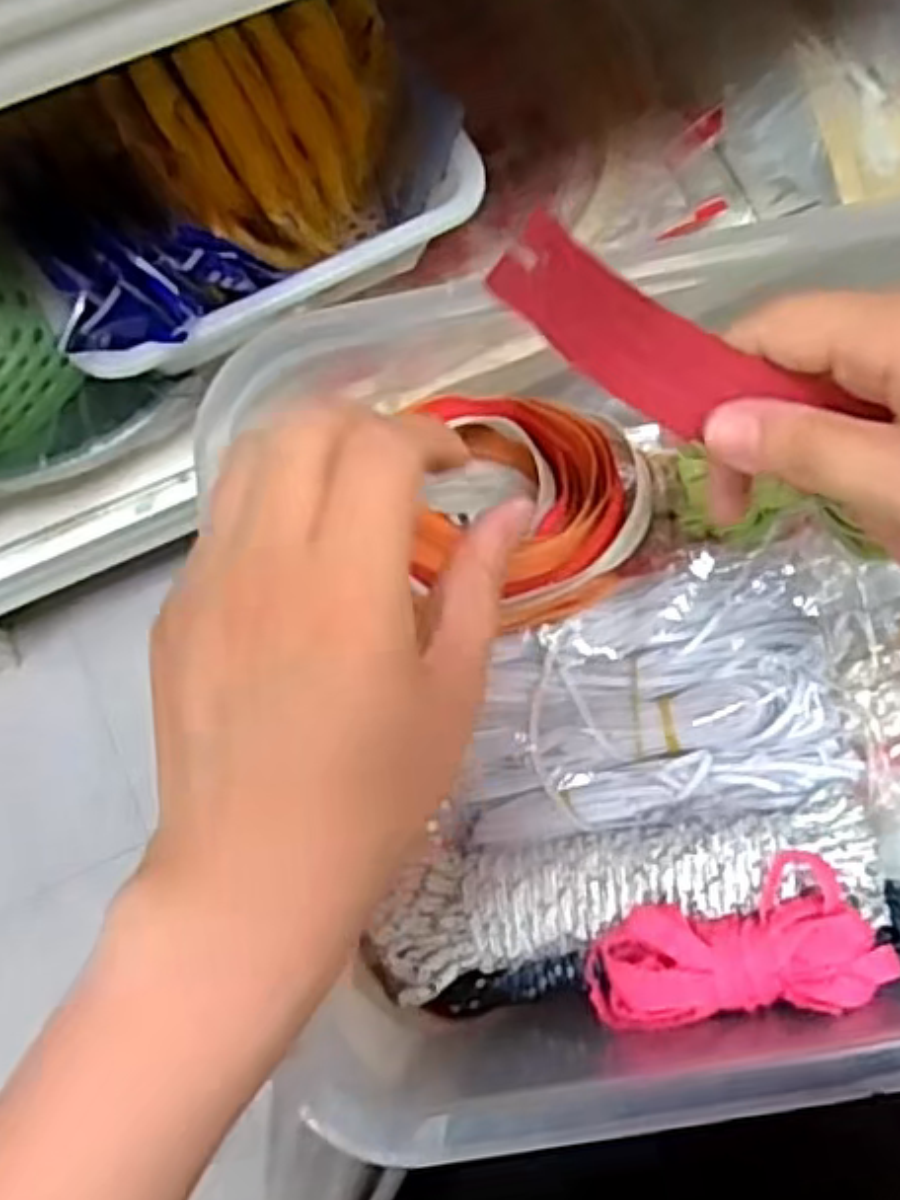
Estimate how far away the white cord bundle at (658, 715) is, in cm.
38.4
